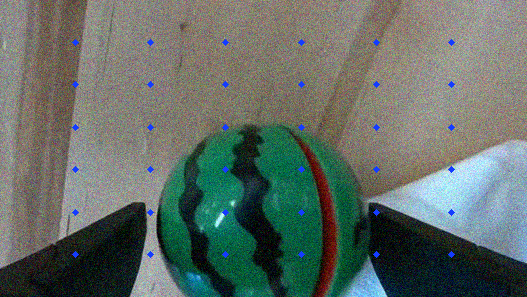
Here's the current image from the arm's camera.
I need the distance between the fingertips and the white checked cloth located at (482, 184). 8.6 centimeters
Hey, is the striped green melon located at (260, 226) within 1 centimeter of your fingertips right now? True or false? False
